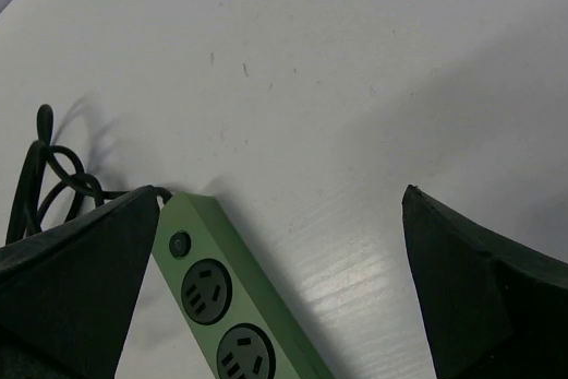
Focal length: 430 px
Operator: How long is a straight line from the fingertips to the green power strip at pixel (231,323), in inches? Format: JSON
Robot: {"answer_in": 4.7}
